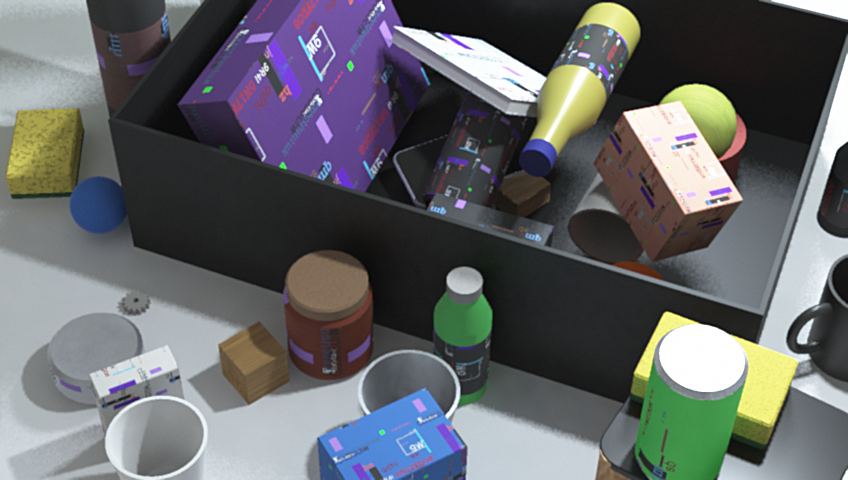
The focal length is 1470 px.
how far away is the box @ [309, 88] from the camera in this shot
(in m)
1.39 metres
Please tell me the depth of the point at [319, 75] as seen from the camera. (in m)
1.40 metres
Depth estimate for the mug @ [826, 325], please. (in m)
1.32 metres
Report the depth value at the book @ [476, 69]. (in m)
1.42 metres
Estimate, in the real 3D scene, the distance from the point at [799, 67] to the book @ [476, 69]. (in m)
0.33 metres
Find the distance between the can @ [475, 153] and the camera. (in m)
1.41 metres
